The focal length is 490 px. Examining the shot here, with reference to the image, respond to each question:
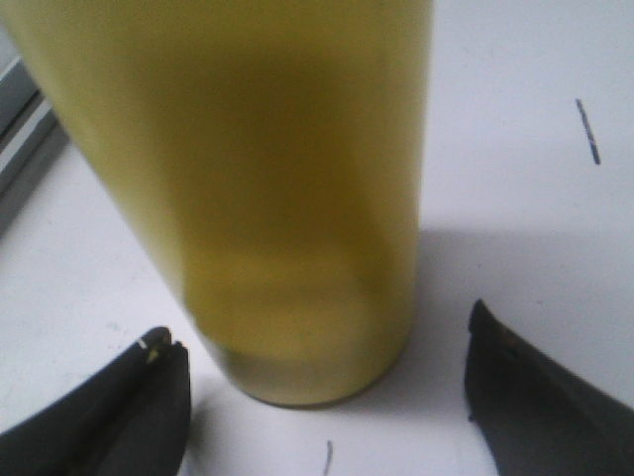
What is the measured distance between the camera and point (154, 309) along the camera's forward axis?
6.09 inches

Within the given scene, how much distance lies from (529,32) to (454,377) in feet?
0.604

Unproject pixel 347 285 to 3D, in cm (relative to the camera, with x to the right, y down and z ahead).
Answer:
(0.7, 1.1, 9.6)

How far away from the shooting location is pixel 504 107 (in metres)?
0.202

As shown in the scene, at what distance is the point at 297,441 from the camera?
124 mm

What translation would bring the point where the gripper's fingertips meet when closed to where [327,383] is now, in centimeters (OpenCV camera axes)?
(0.0, 0.7, 0.4)

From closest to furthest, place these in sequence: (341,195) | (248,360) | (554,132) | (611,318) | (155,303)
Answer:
(341,195) < (248,360) < (611,318) < (155,303) < (554,132)

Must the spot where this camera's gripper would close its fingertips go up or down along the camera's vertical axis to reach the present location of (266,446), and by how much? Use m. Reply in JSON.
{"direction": "down", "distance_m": 0.023}

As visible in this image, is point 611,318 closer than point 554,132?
Yes

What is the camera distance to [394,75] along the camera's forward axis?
2.97 inches

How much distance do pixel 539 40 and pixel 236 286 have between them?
211 mm

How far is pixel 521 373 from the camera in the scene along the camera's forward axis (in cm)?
8.8

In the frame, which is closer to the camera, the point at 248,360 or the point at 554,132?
the point at 248,360

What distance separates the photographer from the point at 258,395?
5.12 inches

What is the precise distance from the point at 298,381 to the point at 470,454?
0.044 m

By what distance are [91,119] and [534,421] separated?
3.33 inches

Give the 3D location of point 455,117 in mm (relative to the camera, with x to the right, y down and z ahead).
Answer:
(58, -45, 202)

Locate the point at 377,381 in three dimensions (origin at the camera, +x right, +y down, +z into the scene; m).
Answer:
(0.017, 0.042, 0.132)

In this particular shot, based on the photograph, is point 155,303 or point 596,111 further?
point 596,111

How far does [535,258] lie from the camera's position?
0.152 meters

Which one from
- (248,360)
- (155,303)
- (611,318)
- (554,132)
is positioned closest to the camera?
(248,360)

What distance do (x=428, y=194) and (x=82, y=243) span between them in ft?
0.412

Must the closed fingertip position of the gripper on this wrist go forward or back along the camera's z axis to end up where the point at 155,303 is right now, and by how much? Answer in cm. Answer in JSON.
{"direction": "forward", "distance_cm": 4.0}

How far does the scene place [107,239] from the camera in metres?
0.177

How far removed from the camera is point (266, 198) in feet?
0.237

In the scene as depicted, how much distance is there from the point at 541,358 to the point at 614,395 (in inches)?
1.88

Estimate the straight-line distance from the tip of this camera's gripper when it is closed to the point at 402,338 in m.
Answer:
0.026
